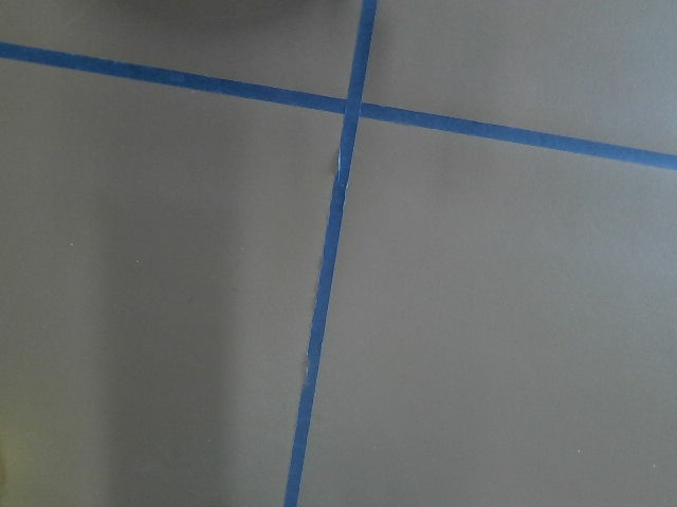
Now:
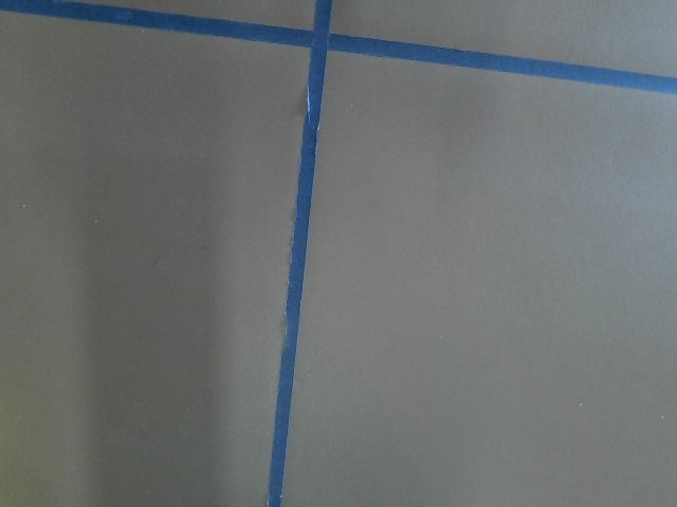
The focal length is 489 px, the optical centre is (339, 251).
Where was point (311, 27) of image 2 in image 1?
[345, 97]
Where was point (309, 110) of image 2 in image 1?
[339, 169]
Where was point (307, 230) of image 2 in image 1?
[331, 278]
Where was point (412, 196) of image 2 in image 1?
[429, 251]
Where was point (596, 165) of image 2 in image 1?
[598, 230]
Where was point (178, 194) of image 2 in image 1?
[215, 240]
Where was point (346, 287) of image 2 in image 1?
[365, 332]
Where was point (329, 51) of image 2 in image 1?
[361, 118]
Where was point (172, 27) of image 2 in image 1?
[220, 91]
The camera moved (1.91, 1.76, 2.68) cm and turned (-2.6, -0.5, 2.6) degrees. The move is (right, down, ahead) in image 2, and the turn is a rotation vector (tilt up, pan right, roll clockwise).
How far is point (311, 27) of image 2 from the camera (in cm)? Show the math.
Same point in image 1: (345, 97)
Lens distortion: small
Corrected for the turn = (345, 97) rotated by (2.6, 0.5, -2.6) degrees = (342, 72)
Disparity in y = 72 - 27 = 45 px
Pixels from centre = 72 - 251 = -179 px
Depth = (focal length * move down - pixels from centre * move ahead) / disparity = (489 * 1.76 - (-179) * 2.68) / 45 = (860.64 - (-479.72)) / 45 = 1340.36 / 45 = 29.8 cm
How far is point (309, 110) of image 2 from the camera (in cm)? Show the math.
Same point in image 1: (339, 169)
Lens distortion: small
Corrected for the turn = (339, 169) rotated by (2.6, 0.5, -2.6) degrees = (339, 146)
Disparity in y = 146 - 110 = 36 px
Pixels from centre = 146 - 251 = -105 px
Depth = (focal length * move down - pixels from centre * move ahead) / disparity = (489 * 1.76 - (-105) * 2.68) / 36 = (860.64 - (-281.4)) / 36 = 1142.04 / 36 = 31.7 cm
